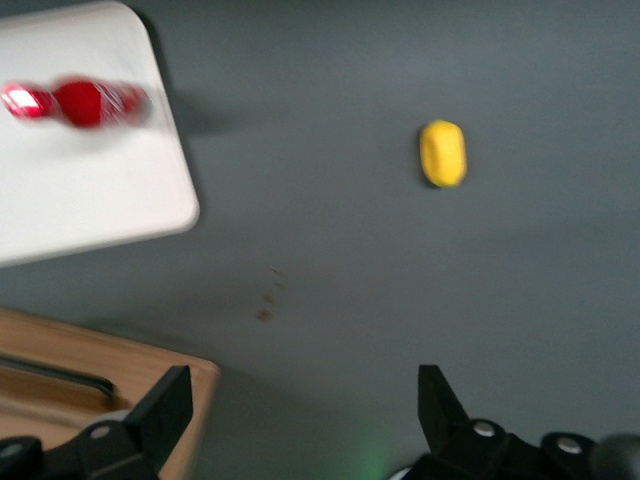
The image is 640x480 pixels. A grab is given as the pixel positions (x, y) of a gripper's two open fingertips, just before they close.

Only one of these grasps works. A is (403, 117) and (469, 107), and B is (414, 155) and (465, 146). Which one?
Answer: B

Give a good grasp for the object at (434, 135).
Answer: [[416, 157], [463, 149]]

